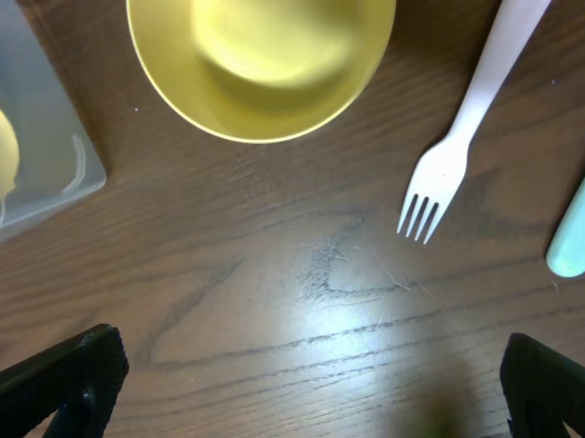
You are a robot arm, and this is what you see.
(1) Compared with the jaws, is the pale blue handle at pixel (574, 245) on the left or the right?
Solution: The answer is right.
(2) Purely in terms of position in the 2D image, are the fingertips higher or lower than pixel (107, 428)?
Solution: In the 2D image, the fingertips appear higher than pixel (107, 428).
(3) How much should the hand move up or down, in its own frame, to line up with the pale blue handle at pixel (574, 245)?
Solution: You'd move 3.0 cm down.
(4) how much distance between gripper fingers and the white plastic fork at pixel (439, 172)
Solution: 15.2 cm.
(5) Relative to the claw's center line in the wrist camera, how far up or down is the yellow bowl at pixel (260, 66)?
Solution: Roughly 5.7 cm up.
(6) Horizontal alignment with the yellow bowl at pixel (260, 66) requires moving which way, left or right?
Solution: I'd say left.
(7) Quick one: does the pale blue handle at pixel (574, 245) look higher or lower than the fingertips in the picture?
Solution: The pale blue handle at pixel (574, 245) is higher in the picture.
